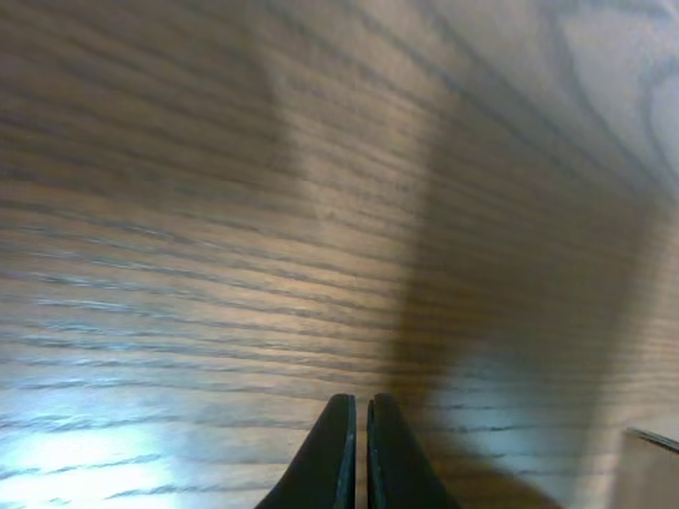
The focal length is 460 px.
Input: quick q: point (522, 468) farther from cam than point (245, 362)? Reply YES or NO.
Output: YES
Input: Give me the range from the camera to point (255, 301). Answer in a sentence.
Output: As far as I can tell, point (255, 301) is 13.9 cm from the camera.
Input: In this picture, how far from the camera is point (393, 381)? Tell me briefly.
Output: Measured from the camera, point (393, 381) is 17.7 cm away.
